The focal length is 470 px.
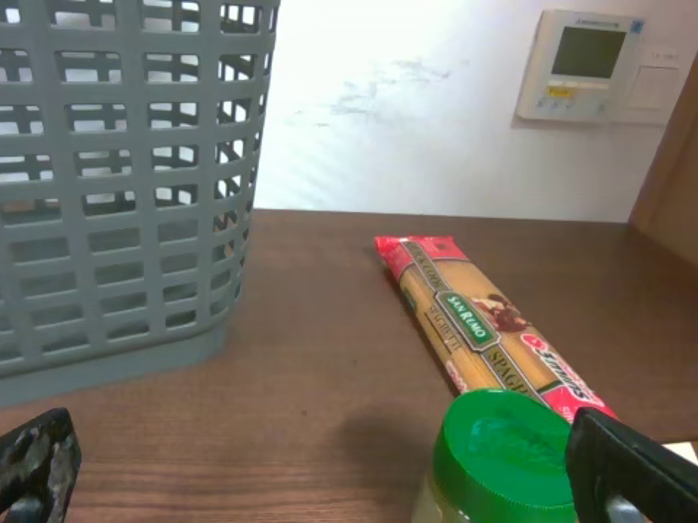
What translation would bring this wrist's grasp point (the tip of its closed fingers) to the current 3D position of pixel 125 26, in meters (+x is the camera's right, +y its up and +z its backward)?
(-0.092, 0.136, -0.103)

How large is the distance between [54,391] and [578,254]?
1.899 ft

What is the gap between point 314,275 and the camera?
1.600 ft

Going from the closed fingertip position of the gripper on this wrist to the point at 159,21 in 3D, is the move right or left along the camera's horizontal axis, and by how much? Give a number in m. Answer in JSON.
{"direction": "left", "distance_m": 0.082}

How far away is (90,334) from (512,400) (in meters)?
0.245

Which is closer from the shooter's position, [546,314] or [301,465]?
[301,465]

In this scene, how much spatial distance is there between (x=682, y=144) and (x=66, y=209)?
73.2 centimetres

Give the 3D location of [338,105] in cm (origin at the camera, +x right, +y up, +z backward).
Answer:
(-1.4, 19.0, -57.3)

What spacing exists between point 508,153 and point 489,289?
0.279 metres

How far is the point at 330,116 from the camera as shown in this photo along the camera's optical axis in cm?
57.9

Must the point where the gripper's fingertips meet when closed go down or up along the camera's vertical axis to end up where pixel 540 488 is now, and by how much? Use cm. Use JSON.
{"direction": "down", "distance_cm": 5.8}

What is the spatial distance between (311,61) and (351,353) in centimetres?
34.8

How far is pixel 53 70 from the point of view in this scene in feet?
0.637

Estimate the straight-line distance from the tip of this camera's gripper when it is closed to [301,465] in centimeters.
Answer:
21.3

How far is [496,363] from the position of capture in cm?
34.9

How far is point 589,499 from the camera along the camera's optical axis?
0.084 metres

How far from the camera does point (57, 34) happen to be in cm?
18.8

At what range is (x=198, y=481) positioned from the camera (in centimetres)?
26.8

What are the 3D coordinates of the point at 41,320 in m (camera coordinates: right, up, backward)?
(-0.177, -0.034, -0.262)

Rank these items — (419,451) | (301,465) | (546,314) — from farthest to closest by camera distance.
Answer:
(546,314)
(419,451)
(301,465)

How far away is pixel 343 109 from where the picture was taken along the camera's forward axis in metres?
0.576

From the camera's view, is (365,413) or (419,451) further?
(365,413)

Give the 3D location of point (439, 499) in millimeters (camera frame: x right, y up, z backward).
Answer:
(41, -108, -216)

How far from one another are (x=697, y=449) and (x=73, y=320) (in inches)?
15.51

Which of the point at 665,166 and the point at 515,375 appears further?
the point at 665,166

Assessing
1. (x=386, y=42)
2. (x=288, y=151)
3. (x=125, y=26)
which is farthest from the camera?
(x=288, y=151)

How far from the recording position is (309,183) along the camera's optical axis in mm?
616
